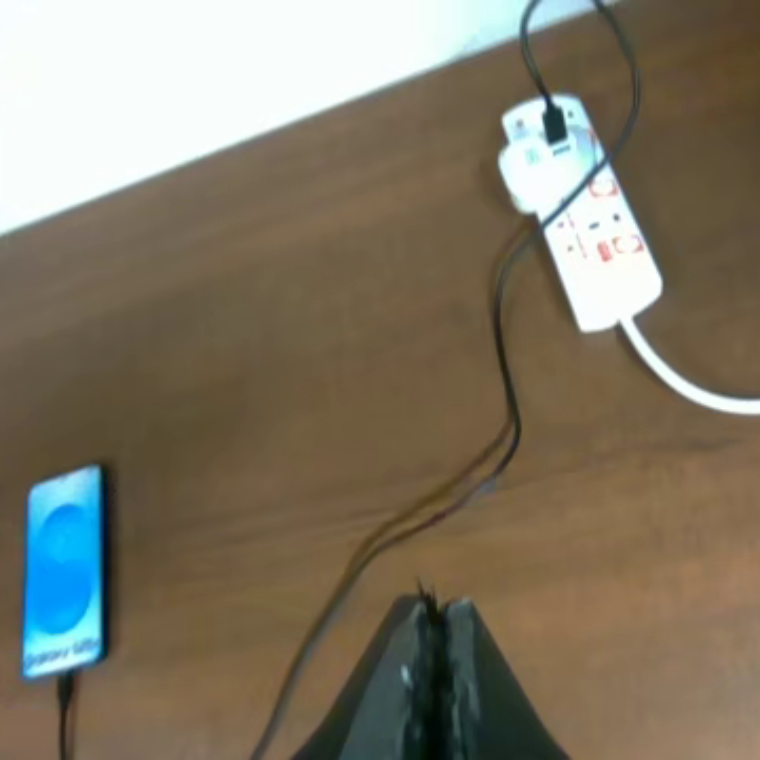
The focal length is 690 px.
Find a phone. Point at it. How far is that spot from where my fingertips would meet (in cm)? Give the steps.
Where the fingertips would meet: pixel (437, 629), depth ≈ 9.5 cm
Phone: pixel (68, 499), depth ≈ 57.2 cm
Ahead = object depth - fingertip depth = 57.2 - 9.5 = 47.7 cm
Right of the fingertips ≈ -31.1 cm
Down from the fingertips ≈ 6.7 cm
Distance = sqrt(ahead^2 + right^2 + down^2) = sqrt(47.7^2 + (-31.1)^2 + 6.7^2) = 57.3 cm
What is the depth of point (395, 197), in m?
0.616
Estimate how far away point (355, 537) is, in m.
0.502
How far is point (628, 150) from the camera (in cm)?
56.7
